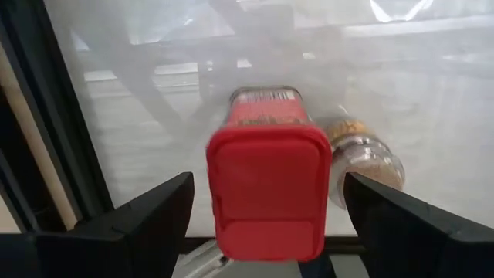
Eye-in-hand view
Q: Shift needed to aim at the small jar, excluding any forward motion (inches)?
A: Right: 1.8 inches and up: 0.2 inches.
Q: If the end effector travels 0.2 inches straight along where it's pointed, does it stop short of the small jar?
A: Yes.
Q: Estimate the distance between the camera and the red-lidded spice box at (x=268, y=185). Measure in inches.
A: 3.7 inches.
